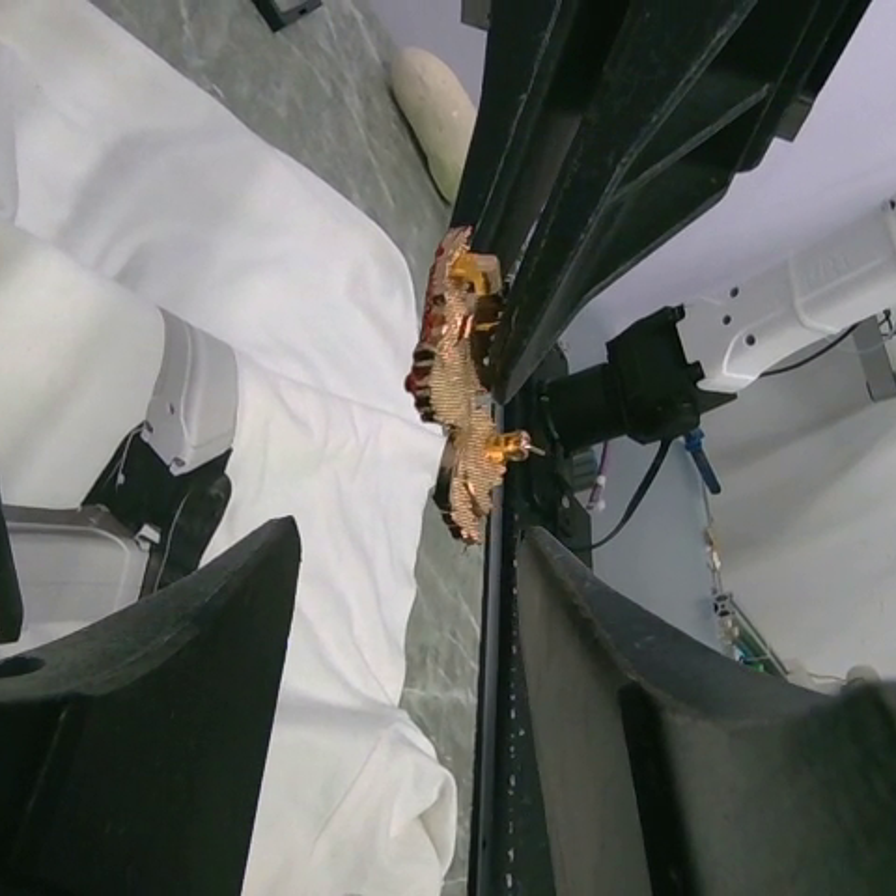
How far is it, along the gripper's heading, from the fingertips to the cloth @ (15, 111) (centimeters)? Just the number. 18.5
Could you work out how far sideways the hand has to go to line up with the cloth @ (15, 111) (centimeters)? Just the number. Count right as positive. -15.2
